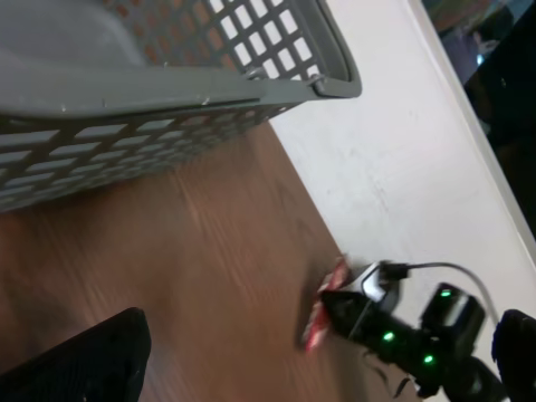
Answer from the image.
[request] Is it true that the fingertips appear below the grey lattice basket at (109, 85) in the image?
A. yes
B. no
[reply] A
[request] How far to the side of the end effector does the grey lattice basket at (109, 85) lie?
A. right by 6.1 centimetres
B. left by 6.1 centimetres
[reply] B
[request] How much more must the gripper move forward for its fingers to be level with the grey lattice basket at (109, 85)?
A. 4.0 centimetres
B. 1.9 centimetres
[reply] A
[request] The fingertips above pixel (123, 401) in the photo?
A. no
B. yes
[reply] B
